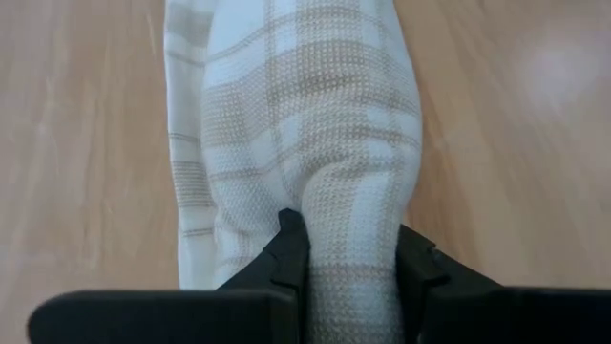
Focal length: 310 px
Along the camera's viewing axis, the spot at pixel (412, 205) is 13.1cm out.
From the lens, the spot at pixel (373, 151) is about 8.7cm away.
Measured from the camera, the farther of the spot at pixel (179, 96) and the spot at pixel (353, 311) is the spot at pixel (179, 96).
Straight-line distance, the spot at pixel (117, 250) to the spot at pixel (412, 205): 12.2cm.
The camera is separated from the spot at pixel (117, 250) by 12.3cm.
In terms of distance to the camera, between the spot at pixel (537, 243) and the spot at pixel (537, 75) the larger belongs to the spot at pixel (537, 75).
